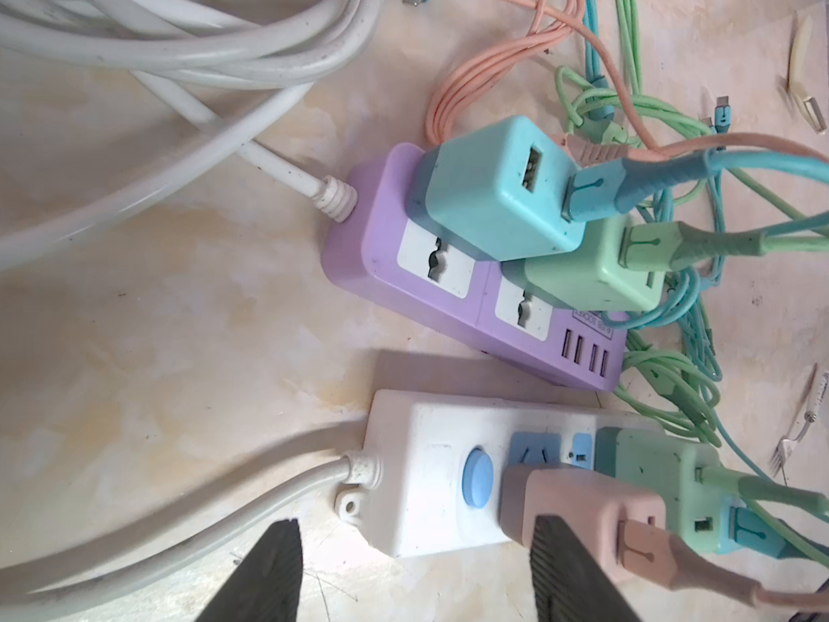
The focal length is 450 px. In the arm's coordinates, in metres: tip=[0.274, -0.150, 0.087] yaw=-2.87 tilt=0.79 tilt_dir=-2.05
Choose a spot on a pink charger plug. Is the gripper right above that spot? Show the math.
Pink charger plug: pixel (584, 506)
Going straight down, the gripper lands at: (283, 460)
Gap right in the picture ~ 0.081 m
Gap up in the picture ~ -0.013 m
Picture right, in the arm's axes = (cos(yaw), sin(yaw)) = (cos(-2.87), sin(-2.87)) = (-0.963, -0.268)
Picture up, in the arm's axes = (-sin(yaw), cos(yaw)) = (0.268, -0.963)
Move = gap right * picture right + gap up * picture up = 0.081 * (-0.963, -0.268) + (-0.013) * (0.268, -0.963) = (-0.081, -0.009) m
New position = tip + move = (0.274, -0.150) + (-0.081, -0.009) = (0.193, -0.159) m
Length of the move = sqrt((-0.081)**2 + (-0.009)**2) = 0.081 m
Lined up (within 0.02 m)? 0.081 >= 0.02, so no
